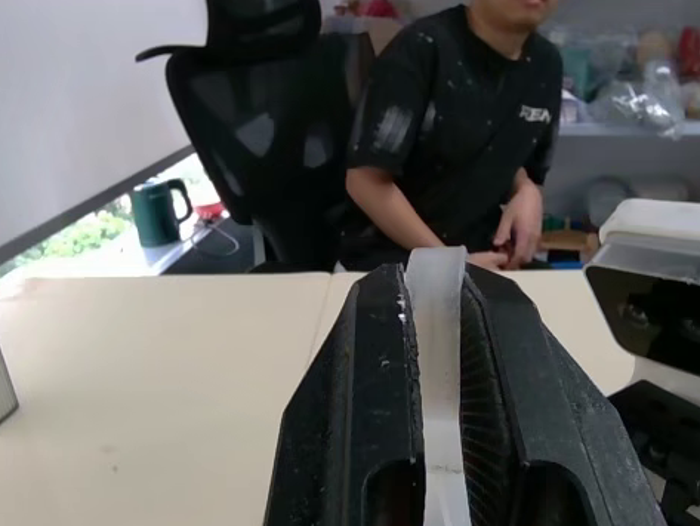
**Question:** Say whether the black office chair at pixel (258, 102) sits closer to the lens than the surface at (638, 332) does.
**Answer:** no

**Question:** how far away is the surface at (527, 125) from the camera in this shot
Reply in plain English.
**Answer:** That's 103.7cm.

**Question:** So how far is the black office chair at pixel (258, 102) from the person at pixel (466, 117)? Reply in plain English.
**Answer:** Best guess: 38.1cm.

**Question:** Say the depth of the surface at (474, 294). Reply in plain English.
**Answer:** That's 8.9cm.

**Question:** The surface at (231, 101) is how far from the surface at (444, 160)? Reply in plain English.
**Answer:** Best guess: 39.8cm.

